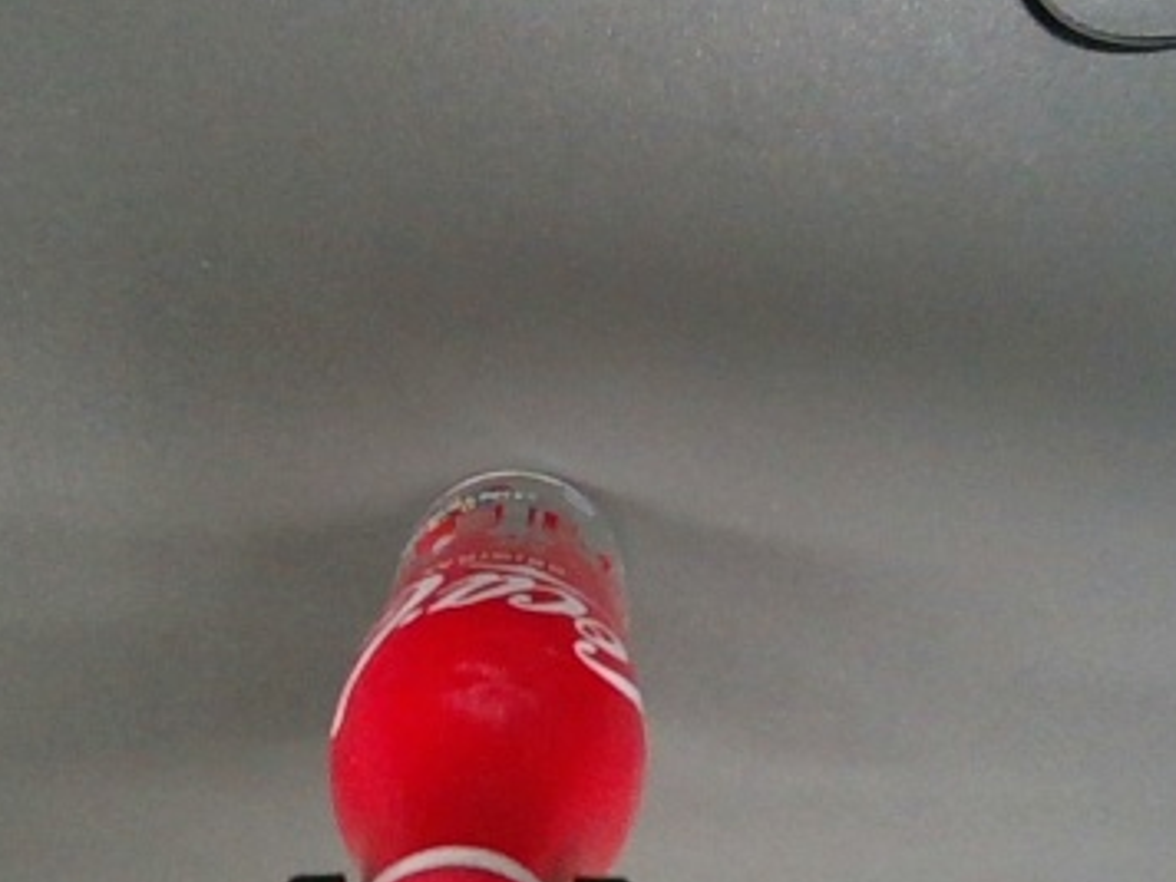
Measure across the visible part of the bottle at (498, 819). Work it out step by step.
Real span ≈ 4.2 cm
Edges: (335, 819), (632, 819)
Span in pixels = 632 − 335 = 297 px
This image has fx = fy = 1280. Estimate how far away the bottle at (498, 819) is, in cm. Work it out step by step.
Depth = focal length × real span / span in pixels = 1280 × 4.2 / 297 = 18.1 cm
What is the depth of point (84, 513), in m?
0.304
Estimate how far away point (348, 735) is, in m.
0.183
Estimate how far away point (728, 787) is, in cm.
32.2
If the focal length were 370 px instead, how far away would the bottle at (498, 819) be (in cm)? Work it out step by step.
Depth = focal length × real span / span in pixels = 370 × 4.2 / 297 = 5.2 cm
